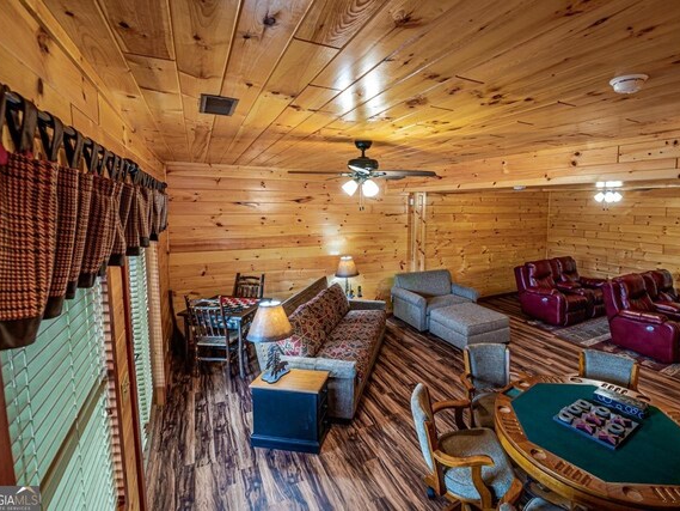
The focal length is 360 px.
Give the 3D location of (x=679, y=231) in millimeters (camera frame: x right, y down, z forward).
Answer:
(5991, -421, 6201)

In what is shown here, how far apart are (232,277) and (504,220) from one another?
5.80 meters

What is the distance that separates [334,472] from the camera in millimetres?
2755

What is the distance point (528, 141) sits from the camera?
3.00m

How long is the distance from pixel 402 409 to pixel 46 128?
3496mm

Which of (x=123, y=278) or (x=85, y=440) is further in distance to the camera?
(x=123, y=278)

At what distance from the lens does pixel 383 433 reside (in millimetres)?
3194

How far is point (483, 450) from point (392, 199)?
448 cm

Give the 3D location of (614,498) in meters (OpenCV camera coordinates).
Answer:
(1.29, 1.14, 1.66)

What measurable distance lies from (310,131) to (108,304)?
162 centimetres

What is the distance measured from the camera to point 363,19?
1042mm

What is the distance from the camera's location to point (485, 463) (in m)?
1.95

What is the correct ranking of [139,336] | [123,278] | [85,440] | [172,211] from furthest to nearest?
1. [172,211]
2. [139,336]
3. [123,278]
4. [85,440]

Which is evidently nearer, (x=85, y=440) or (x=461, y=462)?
(x=85, y=440)

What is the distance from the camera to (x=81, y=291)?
4.63 ft

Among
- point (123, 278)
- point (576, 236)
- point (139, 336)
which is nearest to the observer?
point (123, 278)

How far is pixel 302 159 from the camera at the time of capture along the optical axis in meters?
4.02

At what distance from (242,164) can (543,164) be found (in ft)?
11.7

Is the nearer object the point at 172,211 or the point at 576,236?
the point at 172,211

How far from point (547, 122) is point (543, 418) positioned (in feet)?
6.27

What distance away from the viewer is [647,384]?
4028 millimetres

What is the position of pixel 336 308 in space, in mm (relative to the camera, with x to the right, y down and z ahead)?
(-46, 711, 4834)

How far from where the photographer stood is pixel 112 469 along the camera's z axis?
168 centimetres
